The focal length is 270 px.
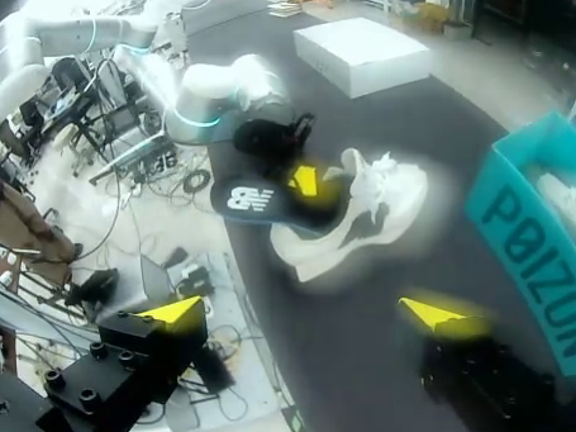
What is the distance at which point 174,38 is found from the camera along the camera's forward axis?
10.432ft

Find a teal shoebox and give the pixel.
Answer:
(539, 267)

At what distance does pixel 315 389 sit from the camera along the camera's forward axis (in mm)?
319

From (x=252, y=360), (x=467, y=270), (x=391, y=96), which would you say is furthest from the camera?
(x=252, y=360)

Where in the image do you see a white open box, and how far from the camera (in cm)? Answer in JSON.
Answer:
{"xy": [361, 53], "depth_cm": 59.2}

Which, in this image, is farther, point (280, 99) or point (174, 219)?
point (174, 219)

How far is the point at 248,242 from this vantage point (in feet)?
1.547

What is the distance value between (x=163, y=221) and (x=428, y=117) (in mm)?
1533

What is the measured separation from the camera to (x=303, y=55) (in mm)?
793

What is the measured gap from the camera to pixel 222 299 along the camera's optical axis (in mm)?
1095

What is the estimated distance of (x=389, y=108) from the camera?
0.597 metres

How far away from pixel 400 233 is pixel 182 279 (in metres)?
1.026

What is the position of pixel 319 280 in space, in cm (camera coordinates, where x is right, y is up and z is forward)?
(4.8, -10.1, 40.7)

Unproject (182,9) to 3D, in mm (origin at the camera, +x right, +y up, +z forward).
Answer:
(-1395, 2592, 2457)

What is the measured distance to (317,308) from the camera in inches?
15.17

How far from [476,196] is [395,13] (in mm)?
3358

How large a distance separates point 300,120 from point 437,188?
0.287 m

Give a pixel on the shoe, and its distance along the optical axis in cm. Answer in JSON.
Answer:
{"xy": [386, 214], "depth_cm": 37.9}

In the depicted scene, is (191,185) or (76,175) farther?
(76,175)

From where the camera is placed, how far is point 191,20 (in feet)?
5.790
